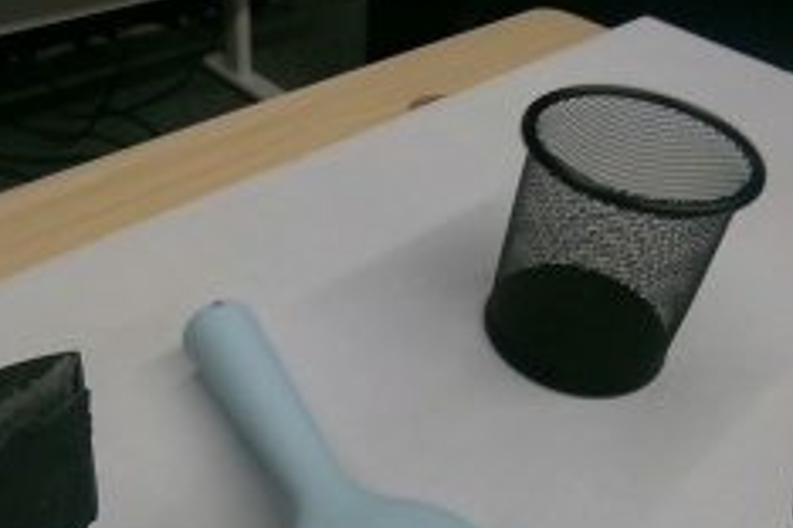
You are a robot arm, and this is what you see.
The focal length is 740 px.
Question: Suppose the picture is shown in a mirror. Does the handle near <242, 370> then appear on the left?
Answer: no

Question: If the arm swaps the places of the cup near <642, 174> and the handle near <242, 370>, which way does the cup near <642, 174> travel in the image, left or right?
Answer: left

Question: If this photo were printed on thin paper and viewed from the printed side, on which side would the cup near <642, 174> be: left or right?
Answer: right

